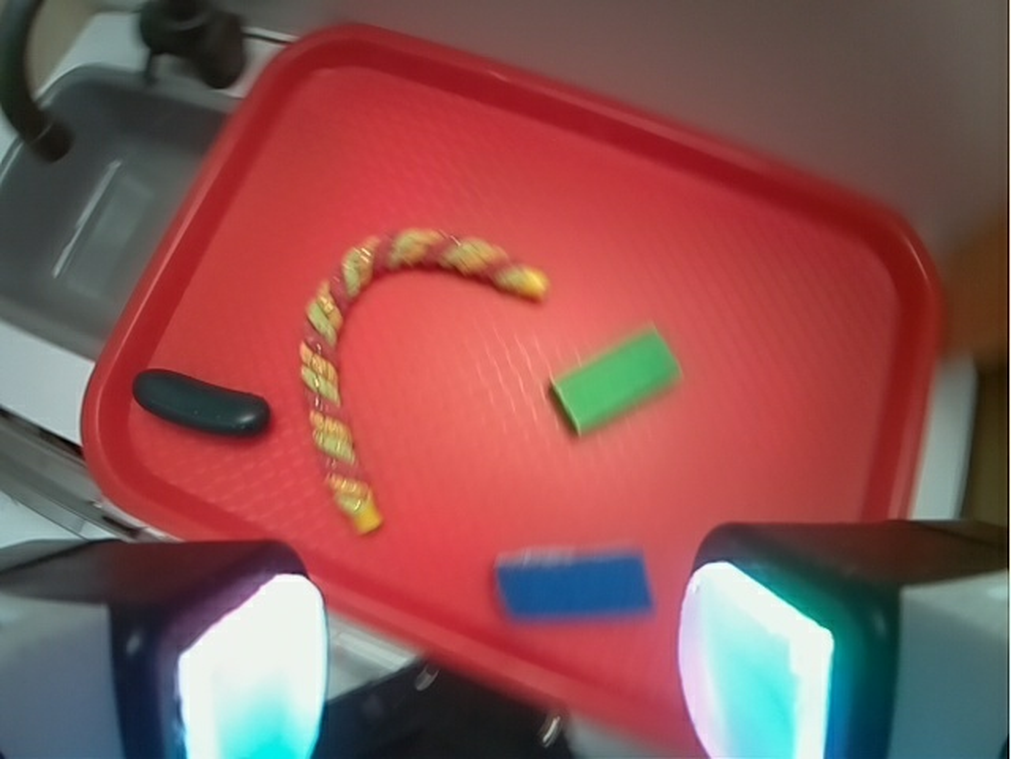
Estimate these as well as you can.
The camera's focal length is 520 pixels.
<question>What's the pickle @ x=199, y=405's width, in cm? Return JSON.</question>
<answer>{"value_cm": 2.4}</answer>
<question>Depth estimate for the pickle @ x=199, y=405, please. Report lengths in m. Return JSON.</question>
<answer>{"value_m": 0.254}</answer>
